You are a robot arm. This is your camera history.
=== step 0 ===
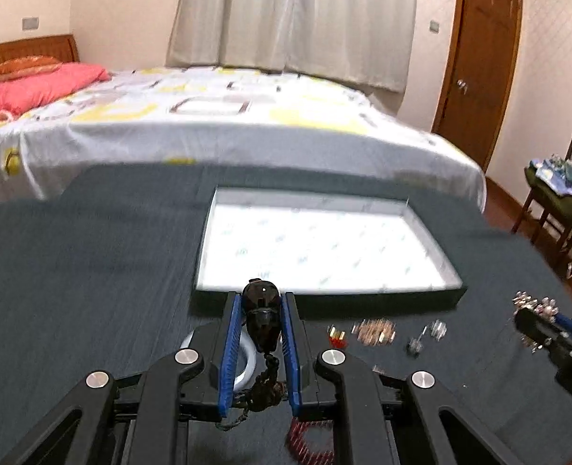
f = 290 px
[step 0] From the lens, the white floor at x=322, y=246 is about 39.8 centimeters away.
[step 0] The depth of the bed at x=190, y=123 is 60.7 centimeters.
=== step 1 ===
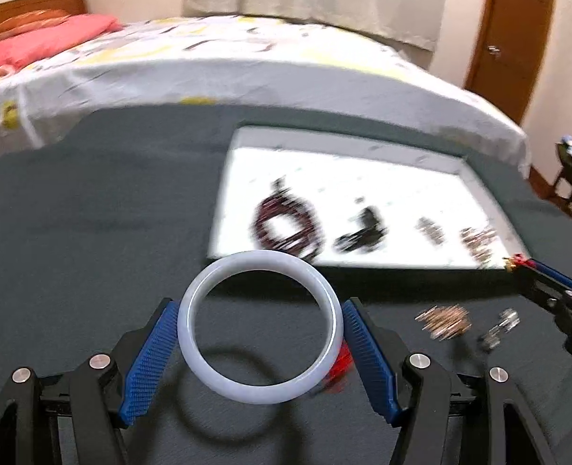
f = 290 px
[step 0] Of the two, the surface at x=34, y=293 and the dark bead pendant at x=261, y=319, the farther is the surface at x=34, y=293.
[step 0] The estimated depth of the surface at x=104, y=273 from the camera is 29.4 centimeters.
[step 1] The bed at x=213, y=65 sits 48.9 centimeters from the camera.
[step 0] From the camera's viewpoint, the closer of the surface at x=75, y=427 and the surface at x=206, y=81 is the surface at x=75, y=427.
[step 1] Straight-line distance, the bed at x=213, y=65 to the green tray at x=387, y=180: 39.8 centimeters.
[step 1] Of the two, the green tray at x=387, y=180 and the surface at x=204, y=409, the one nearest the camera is the surface at x=204, y=409.
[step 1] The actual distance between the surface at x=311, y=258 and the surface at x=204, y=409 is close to 14.1 centimeters.
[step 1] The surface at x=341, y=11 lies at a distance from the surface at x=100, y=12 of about 166.5 centimeters.
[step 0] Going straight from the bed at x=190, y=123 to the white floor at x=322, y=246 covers 43.0 centimeters.
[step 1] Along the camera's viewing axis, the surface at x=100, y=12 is 129.9 centimeters out.
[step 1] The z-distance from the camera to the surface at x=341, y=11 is 140.3 centimeters.
